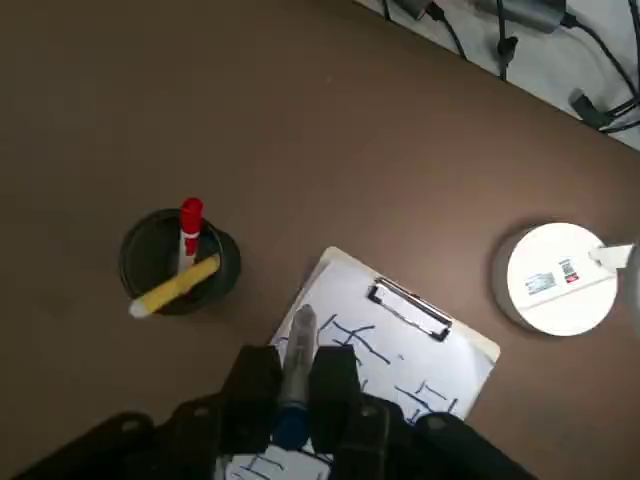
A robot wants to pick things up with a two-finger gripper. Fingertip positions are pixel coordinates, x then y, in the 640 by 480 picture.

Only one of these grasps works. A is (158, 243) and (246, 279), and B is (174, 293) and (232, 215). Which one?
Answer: A

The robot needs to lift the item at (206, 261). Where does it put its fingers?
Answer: [[162, 254], [240, 284]]

